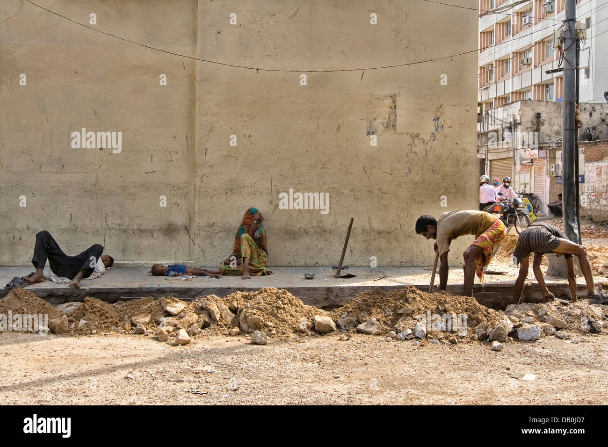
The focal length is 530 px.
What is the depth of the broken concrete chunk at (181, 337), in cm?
517.6
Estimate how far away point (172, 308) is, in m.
5.88
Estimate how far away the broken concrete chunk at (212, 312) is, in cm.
582.4
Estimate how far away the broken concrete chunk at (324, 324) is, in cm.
562.5
